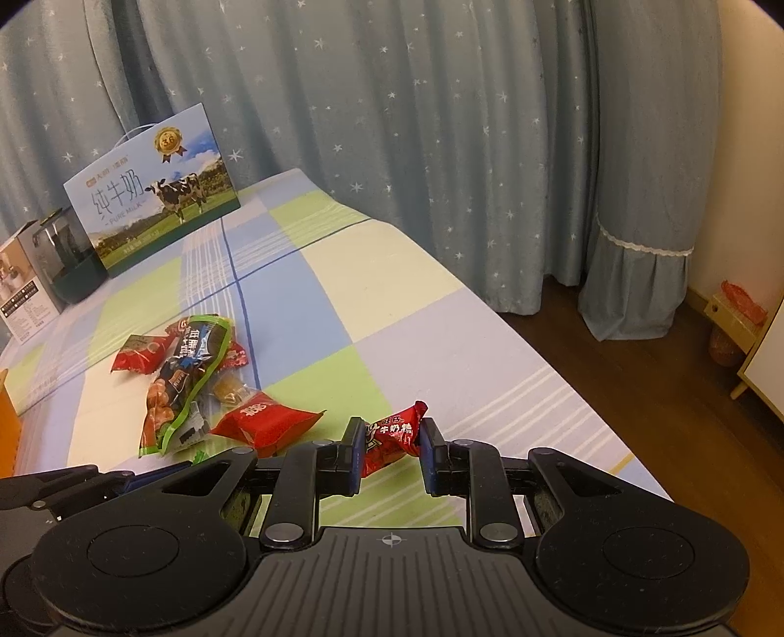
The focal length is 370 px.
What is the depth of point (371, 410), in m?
0.220
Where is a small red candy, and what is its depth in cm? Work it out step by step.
Position in the image: (392, 436)
Opposite edges: (385, 418), (401, 458)
Span in the image = sqrt((401 - 385)^2 + (458 - 418)^2) = 43 px
Real span ≈ 1.7 cm
Distance from the camera = focal length * real span / span in the image = 370 * 1.7 / 43 = 14.6 cm
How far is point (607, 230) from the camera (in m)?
1.005
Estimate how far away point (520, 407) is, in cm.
19.8
